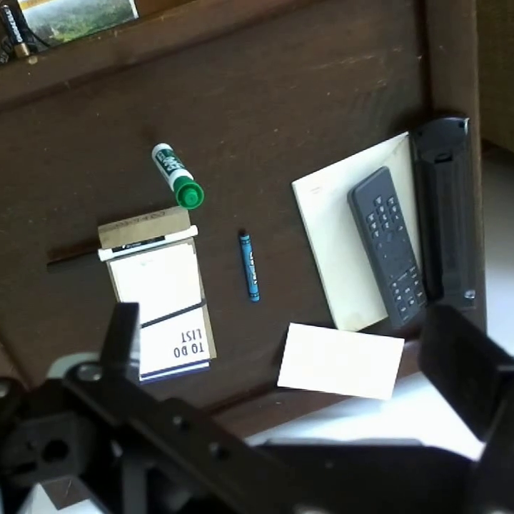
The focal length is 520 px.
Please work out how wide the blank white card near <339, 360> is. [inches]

approximately 2.9 inches

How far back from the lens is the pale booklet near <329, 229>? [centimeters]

approximately 50.3 centimeters

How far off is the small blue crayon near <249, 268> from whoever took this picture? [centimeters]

approximately 50.6 centimeters

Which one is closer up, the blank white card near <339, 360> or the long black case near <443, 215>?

the long black case

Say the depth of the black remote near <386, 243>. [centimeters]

approximately 48.9 centimeters

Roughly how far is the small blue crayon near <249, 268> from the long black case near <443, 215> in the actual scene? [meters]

approximately 0.183 meters

